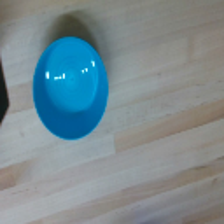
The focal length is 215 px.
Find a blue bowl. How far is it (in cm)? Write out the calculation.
Location: (70, 88)
Edge pixels: (34, 88), (107, 88)
Apparent size = 107 - 34 = 73 px
Physical size ≈ 11.8 cm
Depth = focal length · physical size / apparent size = 215 · 11.8 / 73 = 34.8 cm
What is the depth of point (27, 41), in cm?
34.4
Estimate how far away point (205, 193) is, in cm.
51.9
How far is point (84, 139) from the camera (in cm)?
41.7
